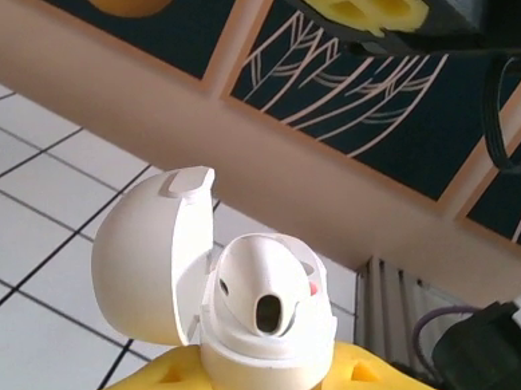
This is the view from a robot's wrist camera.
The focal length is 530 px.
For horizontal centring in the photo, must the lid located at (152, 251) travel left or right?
Right
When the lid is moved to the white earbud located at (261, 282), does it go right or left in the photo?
Right
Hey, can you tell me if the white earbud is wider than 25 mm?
Nope
